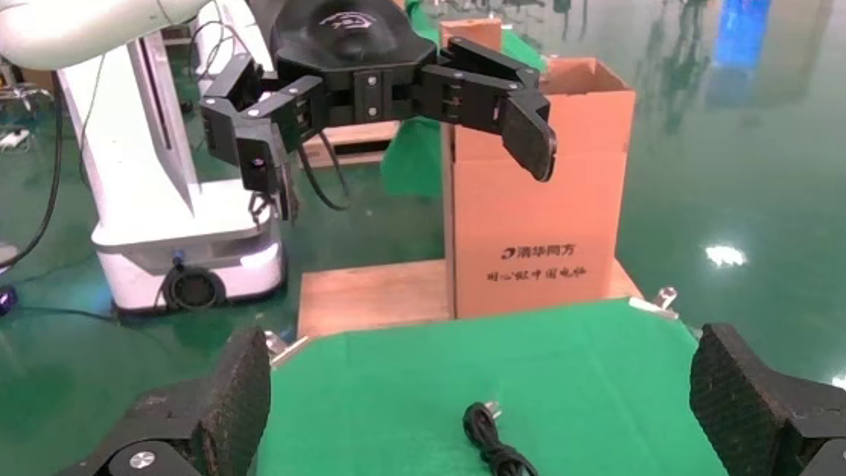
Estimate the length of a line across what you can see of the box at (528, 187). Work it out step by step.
Real size ≈ 41.0 cm
Edge pixels: (449, 190), (622, 184)
Size in pixels = √((622 - 449)² + (190 - 184)²) = 173 px
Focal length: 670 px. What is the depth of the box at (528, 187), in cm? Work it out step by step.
Depth = focal length × real size / size in pixels = 670 × 41.0 / 173 = 158.8 cm
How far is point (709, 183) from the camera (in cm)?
287.5
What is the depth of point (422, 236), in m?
2.65
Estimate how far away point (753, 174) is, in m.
2.93
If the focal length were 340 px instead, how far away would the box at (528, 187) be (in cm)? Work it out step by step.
Depth = focal length × real size / size in pixels = 340 × 41.0 / 173 = 80.6 cm
